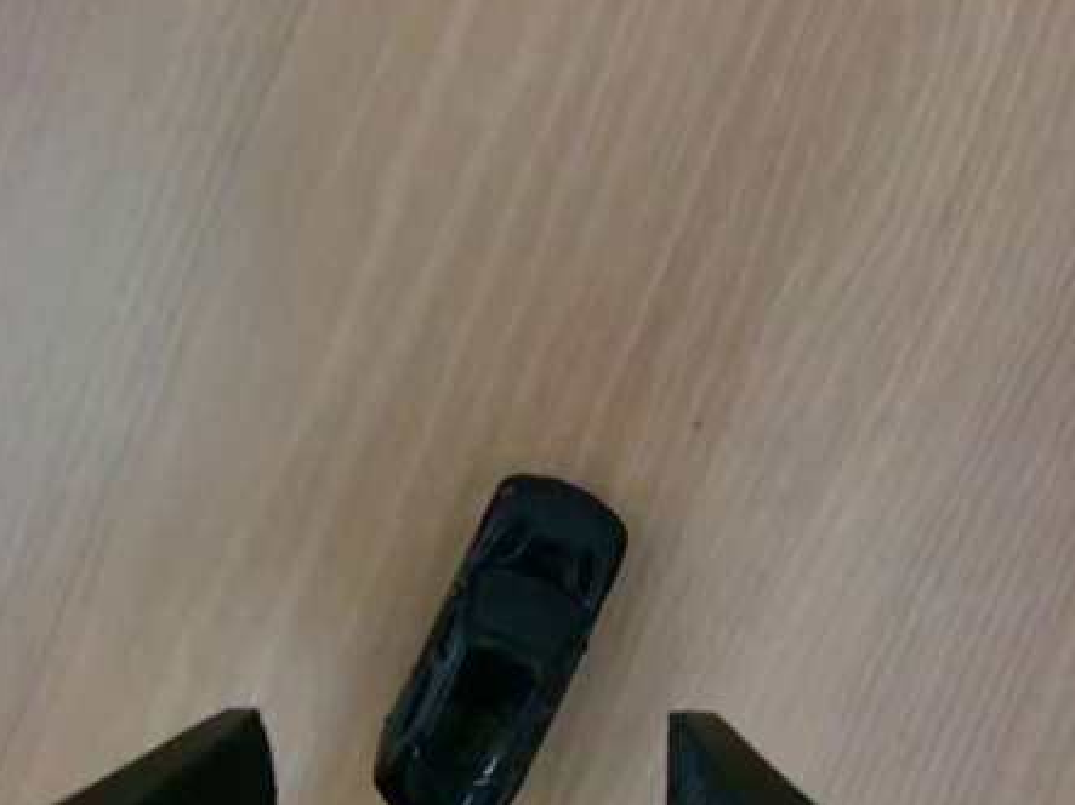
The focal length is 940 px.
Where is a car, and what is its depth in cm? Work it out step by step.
Position in the image: (501, 653)
Edge pixels: (433, 626), (567, 689)
Span in pixels = sqrt((567 - 433)**2 + (689 - 626)**2) = 148 px
Physical span ~ 3.0 cm
Depth = focal length * physical span / span in pixels = 940 * 3.0 / 148 = 19.1 cm
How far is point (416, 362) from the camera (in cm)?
20.8
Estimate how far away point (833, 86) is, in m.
0.215
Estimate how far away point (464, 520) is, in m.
0.209
